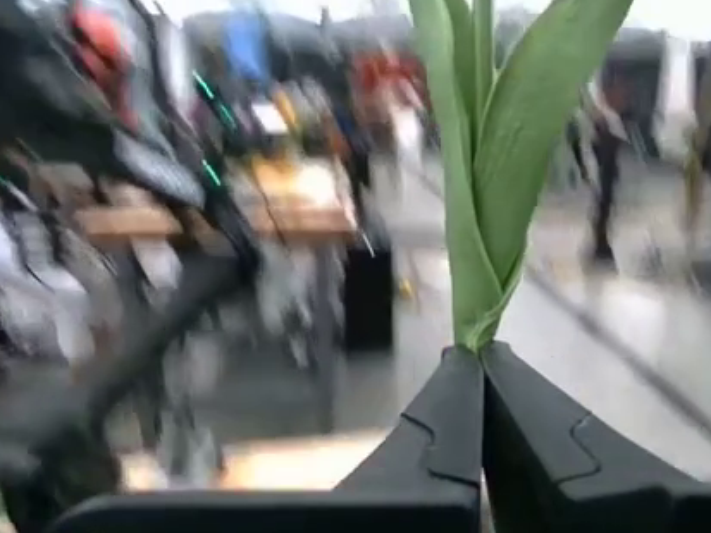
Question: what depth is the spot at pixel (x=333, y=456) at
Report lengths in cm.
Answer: Somewhere near 58.3 cm.

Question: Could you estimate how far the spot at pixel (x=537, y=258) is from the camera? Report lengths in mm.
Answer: It's about 3741 mm away.

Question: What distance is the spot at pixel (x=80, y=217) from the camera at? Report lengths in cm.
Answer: About 169.8 cm from the camera.

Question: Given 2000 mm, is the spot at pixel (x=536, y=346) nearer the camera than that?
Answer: nope

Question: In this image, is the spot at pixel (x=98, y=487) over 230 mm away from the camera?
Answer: yep

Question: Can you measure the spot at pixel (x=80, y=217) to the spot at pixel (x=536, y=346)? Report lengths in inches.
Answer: Estimated: 76.3 in.

